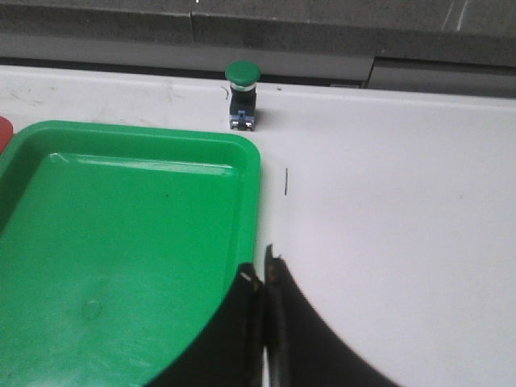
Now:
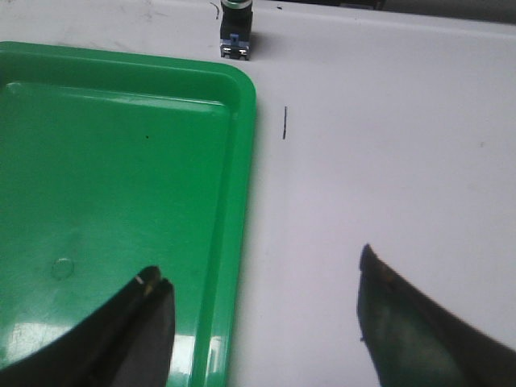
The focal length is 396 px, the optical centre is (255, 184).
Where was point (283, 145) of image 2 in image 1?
[285, 201]
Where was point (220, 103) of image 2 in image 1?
[229, 166]
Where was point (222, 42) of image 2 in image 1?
[231, 117]
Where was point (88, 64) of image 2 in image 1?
[119, 137]
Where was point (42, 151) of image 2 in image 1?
[77, 209]
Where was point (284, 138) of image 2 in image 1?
[285, 194]
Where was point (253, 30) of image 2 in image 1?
[257, 107]
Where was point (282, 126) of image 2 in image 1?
[284, 184]
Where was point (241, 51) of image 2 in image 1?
[247, 124]
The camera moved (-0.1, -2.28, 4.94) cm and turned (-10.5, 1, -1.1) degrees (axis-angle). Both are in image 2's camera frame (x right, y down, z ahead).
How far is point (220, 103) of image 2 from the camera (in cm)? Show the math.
Match in image 1: (229, 166)
Lens distortion: small
Corrected for the turn = (229, 166) rotated by (10.5, -1, 1.1) degrees = (222, 91)
Shift in y = 91 - 103 = -12 px
Pixels from centre = 91 - 184 = -93 px
Depth = (focal length * move down - pixels from centre * move ahead) / shift = (396 * (-2.28) - (-93) * 4.94) / (-12) = (-902.88 - (-459.42)) / (-12) = -443.46 / (-12) = 37.0 cm
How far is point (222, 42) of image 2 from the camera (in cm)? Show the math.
Match in image 1: (231, 117)
Lens distortion: small
Corrected for the turn = (231, 117) rotated by (10.5, -1, 1.1) degrees = (225, 38)
Shift in y = 38 - 42 = -4 px, too small to triangulate
Depth by eye: about 39.5 cm
